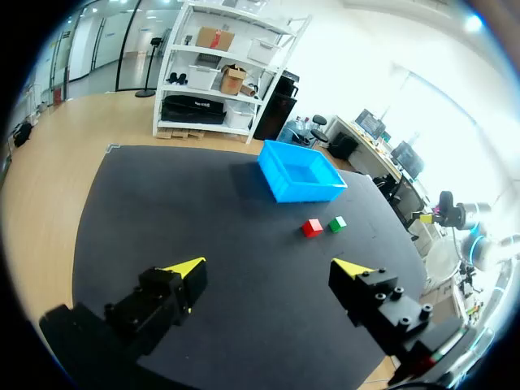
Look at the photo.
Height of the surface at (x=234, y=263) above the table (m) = 0.000
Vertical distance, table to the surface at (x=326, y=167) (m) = 0.054
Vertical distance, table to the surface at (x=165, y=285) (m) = 0.179
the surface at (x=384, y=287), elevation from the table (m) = 0.222
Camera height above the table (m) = 0.266
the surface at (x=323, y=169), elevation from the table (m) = 0.043
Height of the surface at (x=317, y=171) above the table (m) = 0.021
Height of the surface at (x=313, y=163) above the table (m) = 0.027
